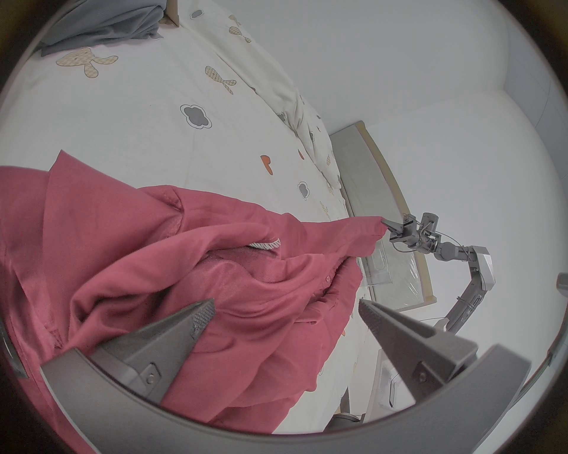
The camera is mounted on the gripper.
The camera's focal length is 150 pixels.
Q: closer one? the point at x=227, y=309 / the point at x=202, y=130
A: the point at x=227, y=309
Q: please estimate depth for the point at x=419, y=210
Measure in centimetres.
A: about 89.3cm
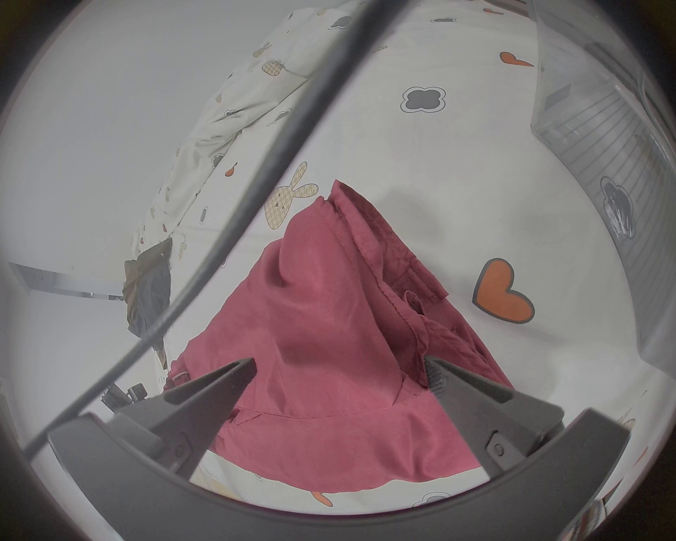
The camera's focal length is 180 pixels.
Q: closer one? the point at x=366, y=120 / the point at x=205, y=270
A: the point at x=366, y=120
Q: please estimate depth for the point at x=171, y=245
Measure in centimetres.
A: about 55.5cm
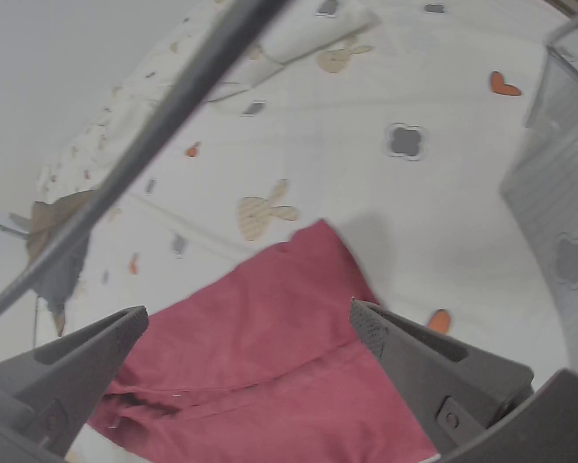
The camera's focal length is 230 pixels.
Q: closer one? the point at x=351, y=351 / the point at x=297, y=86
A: the point at x=351, y=351
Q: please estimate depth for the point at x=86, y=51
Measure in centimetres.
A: about 50.2cm
